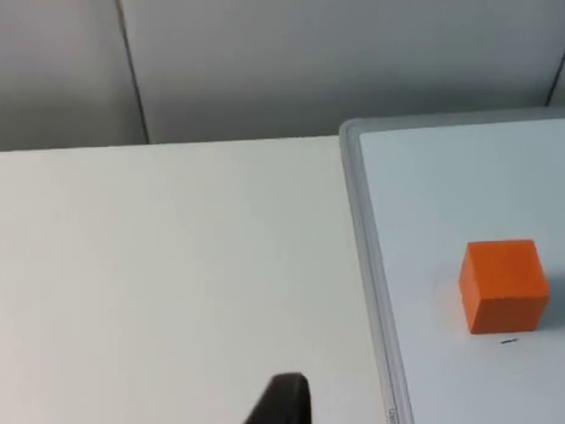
Hey, how wide's the orange cube? Reply in plain English.
The span of the orange cube from edge to edge is 0.066 m.
